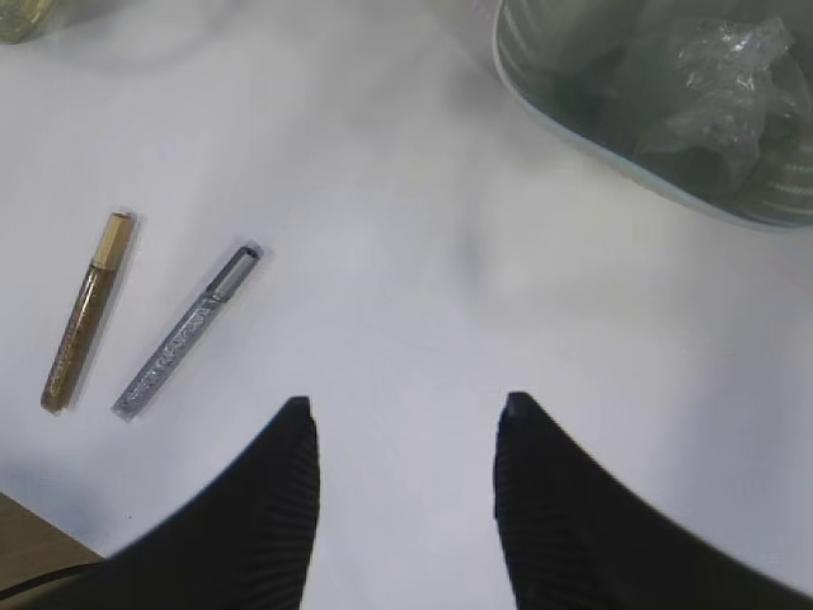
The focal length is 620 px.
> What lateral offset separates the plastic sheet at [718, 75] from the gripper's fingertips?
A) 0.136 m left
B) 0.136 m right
B
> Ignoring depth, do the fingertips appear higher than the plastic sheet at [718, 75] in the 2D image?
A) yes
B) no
B
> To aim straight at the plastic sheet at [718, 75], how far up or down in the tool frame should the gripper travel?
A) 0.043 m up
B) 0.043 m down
A
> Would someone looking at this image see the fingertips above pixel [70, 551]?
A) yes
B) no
A
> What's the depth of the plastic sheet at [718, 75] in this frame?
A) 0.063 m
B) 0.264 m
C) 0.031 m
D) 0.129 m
B
